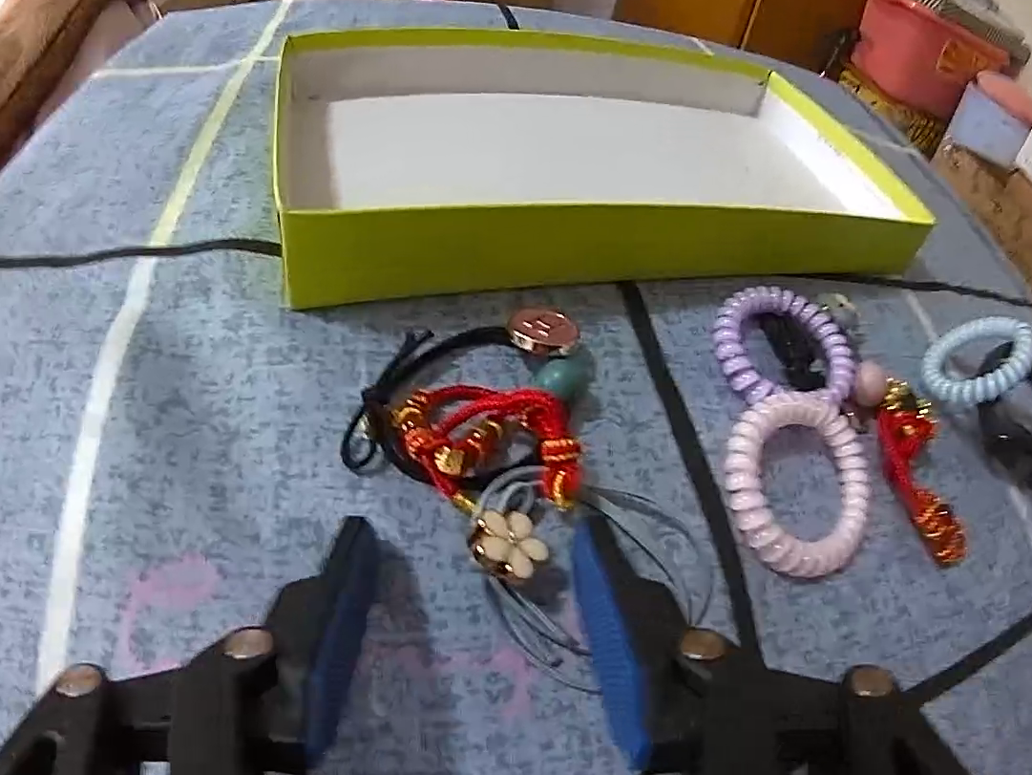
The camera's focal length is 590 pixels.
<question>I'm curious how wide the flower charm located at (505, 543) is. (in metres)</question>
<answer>~0.016 m</answer>
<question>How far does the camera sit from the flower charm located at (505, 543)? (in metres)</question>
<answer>~0.115 m</answer>
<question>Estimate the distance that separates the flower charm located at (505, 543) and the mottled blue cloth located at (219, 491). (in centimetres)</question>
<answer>~6.7 cm</answer>
